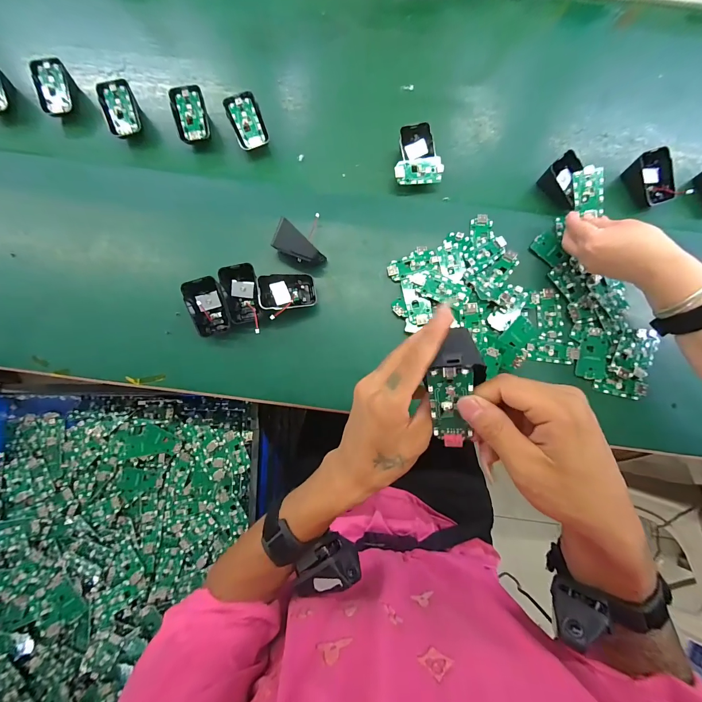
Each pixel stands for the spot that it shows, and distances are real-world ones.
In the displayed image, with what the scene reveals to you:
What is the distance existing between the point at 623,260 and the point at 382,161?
0.329 m

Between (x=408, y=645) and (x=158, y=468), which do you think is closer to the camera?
(x=408, y=645)

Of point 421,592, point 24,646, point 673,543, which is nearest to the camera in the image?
point 421,592

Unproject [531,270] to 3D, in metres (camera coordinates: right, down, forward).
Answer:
(0.241, -0.108, 0.428)

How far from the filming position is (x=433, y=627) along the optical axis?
0.883 ft

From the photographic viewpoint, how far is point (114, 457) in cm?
51.2

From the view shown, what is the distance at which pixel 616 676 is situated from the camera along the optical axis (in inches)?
10.30

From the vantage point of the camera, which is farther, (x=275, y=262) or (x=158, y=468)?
(x=158, y=468)

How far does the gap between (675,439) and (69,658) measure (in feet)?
2.928

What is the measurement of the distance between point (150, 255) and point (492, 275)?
0.454 m

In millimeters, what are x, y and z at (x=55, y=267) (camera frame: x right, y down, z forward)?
(-381, -109, 427)

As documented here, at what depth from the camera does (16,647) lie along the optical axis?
477 millimetres

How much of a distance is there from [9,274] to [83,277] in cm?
9.4

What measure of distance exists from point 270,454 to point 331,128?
51.5cm

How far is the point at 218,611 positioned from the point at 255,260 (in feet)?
1.255

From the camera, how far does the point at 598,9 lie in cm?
55.5

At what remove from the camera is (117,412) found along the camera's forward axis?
1.682 ft

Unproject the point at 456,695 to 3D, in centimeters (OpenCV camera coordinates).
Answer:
(6.8, 22.0, 20.9)

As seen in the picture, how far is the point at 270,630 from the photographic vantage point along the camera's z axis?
0.301 meters

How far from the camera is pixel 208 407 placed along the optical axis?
1.726ft

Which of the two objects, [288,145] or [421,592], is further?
[288,145]

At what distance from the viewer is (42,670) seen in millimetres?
480

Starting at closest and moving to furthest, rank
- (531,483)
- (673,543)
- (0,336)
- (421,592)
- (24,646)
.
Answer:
1. (531,483)
2. (421,592)
3. (0,336)
4. (24,646)
5. (673,543)
